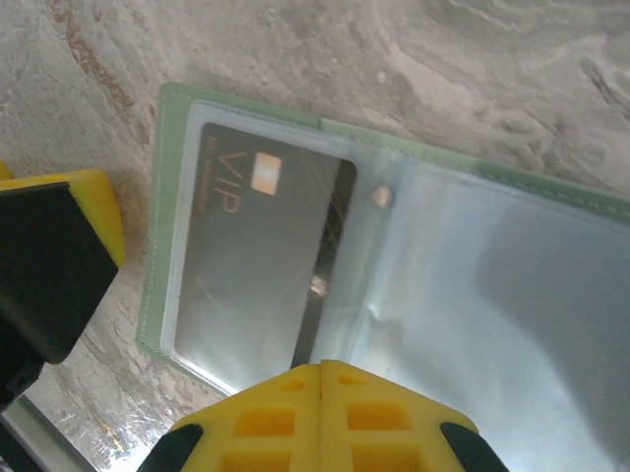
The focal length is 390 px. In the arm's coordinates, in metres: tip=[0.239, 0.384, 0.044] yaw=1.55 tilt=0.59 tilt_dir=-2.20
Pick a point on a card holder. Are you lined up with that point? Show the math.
Card holder: at (473, 285)
Spot straight below the gripper: (361, 344)
Gap right in the picture ≈ 0.032 m
Gap up in the picture ≈ 0.021 m
Picture right, in the arm's axes = (cos(yaw), sin(yaw)) = (cos(1.55), sin(1.55)) = (0.021, 1.000)
Picture up, in the arm's axes = (-sin(yaw), cos(yaw)) = (-1.000, 0.021)
Move = gap right * picture right + gap up * picture up = 0.032 * (0.021, 1.000) + 0.021 * (-1.000, 0.021) = (-0.020, 0.032) m
Target = tip + move = (0.239, 0.384) + (-0.020, 0.032) = (0.219, 0.416) m
Length of the move = sqrt((-0.020)^2 + 0.032^2) = 0.038 m
Lined up (within 0.02 m)? 0.038 >= 0.02, so no
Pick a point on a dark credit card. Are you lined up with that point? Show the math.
Dark credit card: at (262, 256)
Spot straight below the gripper: (361, 344)
Gap right in the picture ≈ -0.034 m
Gap up in the picture ≈ 0.024 m
Picture right, in the arm's axes = (cos(yaw), sin(yaw)) = (cos(1.55), sin(1.55)) = (0.021, 1.000)
Picture up, in the arm's axes = (-sin(yaw), cos(yaw)) = (-1.000, 0.021)
Move = gap right * picture right + gap up * picture up = -0.034 * (0.021, 1.000) + 0.024 * (-1.000, 0.021) = (-0.025, -0.033) m
Target = tip + move = (0.239, 0.384) + (-0.025, -0.033) = (0.214, 0.351) m
Length of the move = sqrt((-0.025)^2 + (-0.033)^2) = 0.041 m
Lined up (within 0.02 m)? 0.041 >= 0.02, so no
